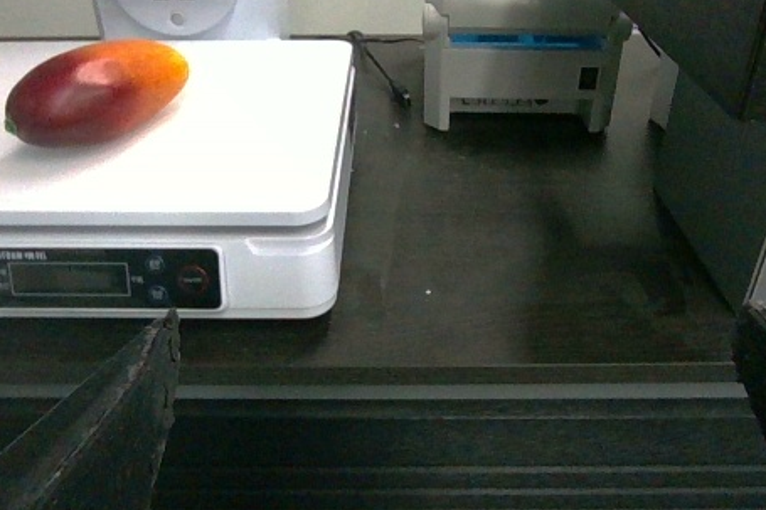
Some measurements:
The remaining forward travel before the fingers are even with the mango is 29.6cm.
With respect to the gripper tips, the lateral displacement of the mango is 18.6cm to the left.
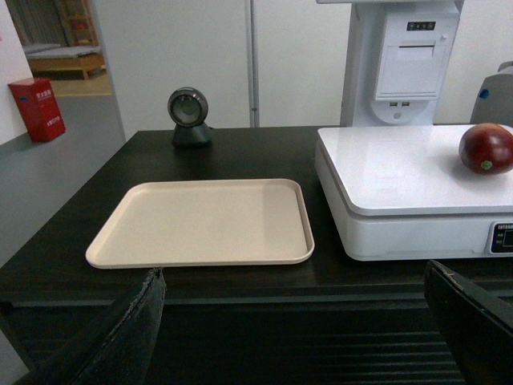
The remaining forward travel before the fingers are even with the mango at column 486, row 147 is 29.5cm.
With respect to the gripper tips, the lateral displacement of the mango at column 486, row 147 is 26.9cm to the right.
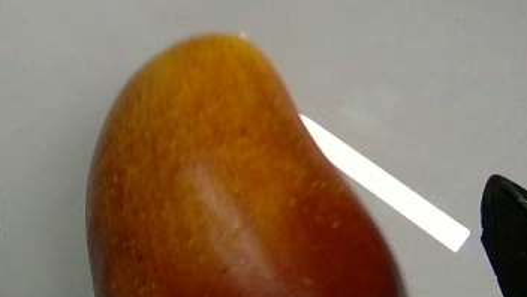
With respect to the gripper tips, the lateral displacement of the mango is 0.3cm to the right.
